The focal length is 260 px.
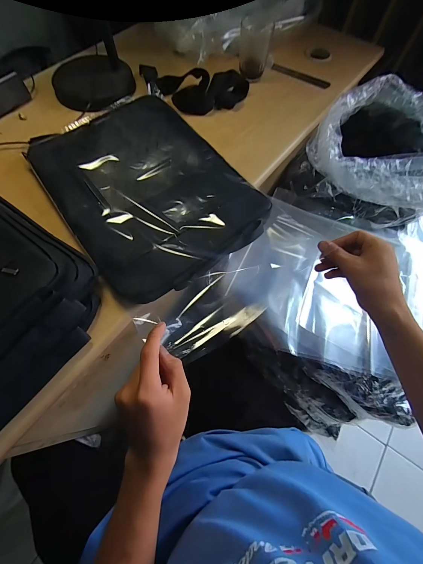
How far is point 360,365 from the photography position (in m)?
0.47

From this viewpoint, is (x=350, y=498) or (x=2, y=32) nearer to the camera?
(x=350, y=498)

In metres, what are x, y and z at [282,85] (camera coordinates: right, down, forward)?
(0.164, -0.453, 0.590)

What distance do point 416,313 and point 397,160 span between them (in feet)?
1.00

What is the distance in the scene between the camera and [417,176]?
500 mm

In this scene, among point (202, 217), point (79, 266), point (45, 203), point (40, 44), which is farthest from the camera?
point (40, 44)

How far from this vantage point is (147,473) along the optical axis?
0.26 meters

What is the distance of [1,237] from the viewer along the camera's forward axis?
30.3cm

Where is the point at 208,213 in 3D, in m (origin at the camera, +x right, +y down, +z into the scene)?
(-0.004, -0.103, 0.386)

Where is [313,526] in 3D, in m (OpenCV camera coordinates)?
(0.084, 0.202, 0.211)

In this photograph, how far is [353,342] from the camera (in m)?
0.48

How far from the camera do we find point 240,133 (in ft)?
1.68

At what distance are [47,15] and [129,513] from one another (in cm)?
140.9

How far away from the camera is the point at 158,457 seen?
25.7 centimetres

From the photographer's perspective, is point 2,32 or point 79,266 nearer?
point 79,266

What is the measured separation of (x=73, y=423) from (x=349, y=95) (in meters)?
0.86

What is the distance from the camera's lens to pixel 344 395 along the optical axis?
1.625ft

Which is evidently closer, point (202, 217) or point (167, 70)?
point (202, 217)

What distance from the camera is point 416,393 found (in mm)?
302

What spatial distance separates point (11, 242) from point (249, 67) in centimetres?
60.5

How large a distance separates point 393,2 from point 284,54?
1.531 ft

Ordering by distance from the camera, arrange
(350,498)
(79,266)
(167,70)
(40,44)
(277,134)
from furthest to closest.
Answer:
(40,44), (167,70), (277,134), (79,266), (350,498)

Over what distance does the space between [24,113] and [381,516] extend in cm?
82.0
